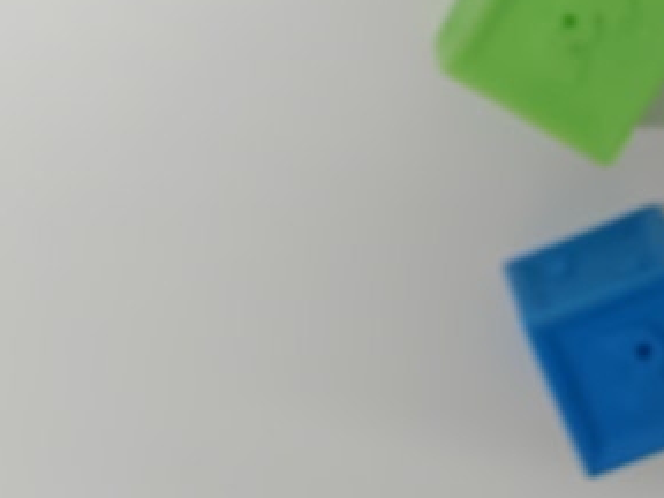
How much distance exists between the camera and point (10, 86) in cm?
36.7

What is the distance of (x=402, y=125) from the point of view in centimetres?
36.6

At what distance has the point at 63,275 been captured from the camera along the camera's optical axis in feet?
1.262

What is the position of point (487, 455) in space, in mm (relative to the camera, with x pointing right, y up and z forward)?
(53, -70, 399)

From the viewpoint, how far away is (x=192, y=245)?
0.380 m

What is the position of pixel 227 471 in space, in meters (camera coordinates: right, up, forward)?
(-0.035, -0.075, 0.404)

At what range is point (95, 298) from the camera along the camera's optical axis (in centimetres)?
38.7

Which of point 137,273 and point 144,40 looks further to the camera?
point 137,273

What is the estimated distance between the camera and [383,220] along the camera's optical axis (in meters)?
0.376

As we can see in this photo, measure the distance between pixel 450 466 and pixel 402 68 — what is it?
13.8 cm

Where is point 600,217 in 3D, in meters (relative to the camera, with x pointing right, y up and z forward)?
(0.087, 0.010, 0.373)

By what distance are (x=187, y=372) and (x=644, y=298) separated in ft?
0.504

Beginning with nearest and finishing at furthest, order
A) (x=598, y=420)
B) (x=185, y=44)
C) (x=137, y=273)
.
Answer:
(x=598, y=420)
(x=185, y=44)
(x=137, y=273)

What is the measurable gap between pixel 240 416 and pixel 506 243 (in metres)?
0.106

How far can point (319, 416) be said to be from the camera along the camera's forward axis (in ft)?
1.303

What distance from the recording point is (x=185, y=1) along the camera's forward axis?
1.170 feet

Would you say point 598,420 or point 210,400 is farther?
point 210,400

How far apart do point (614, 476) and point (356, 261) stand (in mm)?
118

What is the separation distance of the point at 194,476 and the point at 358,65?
15.1cm

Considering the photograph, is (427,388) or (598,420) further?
(427,388)

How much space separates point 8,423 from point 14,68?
0.119 m

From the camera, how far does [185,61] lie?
0.362 m

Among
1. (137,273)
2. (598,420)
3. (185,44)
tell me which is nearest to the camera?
(598,420)
